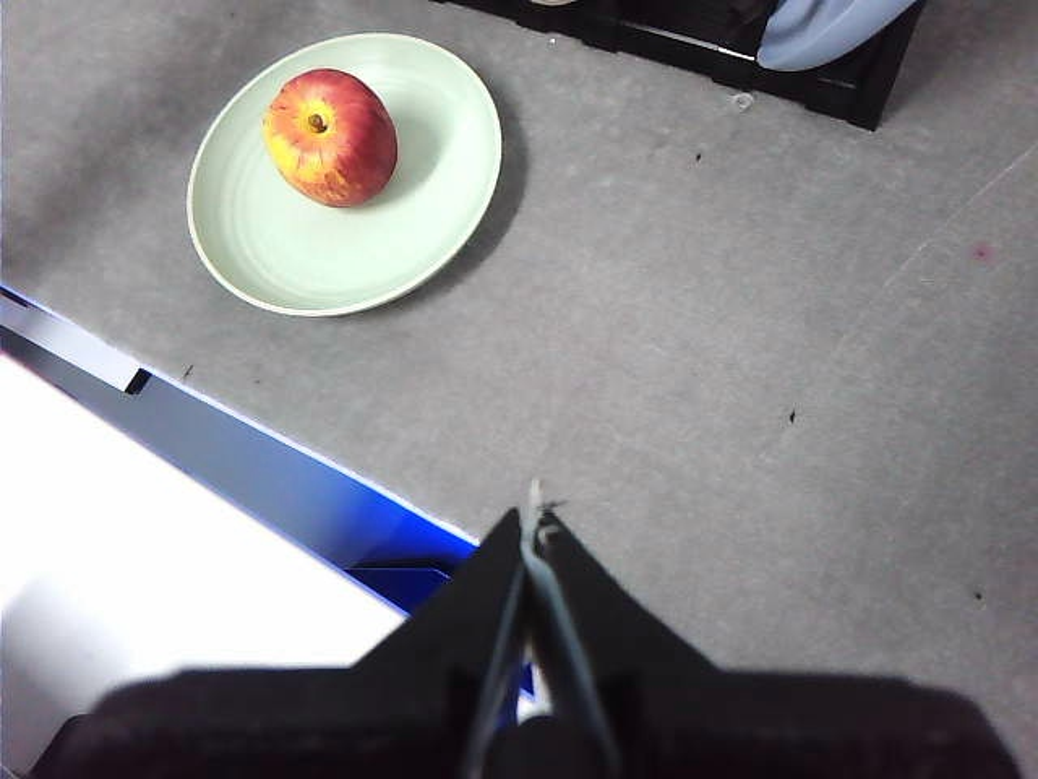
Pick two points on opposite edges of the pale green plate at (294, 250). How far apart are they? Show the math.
Physical size ≈ 20.0 cm
Edge pixels: (196, 250), (493, 101)
Apparent size = √((493 − 196)² + (250 − 101)²) = 332 px
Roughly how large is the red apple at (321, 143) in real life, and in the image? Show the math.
Physical size ≈ 6.9 cm
Edge pixels: (276, 166), (386, 111)
Apparent size = √((386 − 276)² + (166 − 111)²) = 123 px
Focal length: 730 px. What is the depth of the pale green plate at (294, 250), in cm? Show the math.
Distance from the camera = focal length × physical size / apparent size = 730 × 20.0 / 332 = 44.0 cm
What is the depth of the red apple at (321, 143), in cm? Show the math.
Distance from the camera = focal length × physical size / apparent size = 730 × 6.9 / 123 = 41.0 cm
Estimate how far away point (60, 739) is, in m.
0.381
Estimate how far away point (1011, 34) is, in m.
0.423
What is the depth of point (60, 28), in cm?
56.4
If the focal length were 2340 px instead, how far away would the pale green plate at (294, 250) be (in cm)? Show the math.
Distance from the camera = focal length × physical size / apparent size = 2340 × 20.0 / 332 = 141.0 cm
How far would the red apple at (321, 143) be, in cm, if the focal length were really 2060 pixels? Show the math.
Distance from the camera = focal length × physical size / apparent size = 2060 × 6.9 / 123 = 115.6 cm
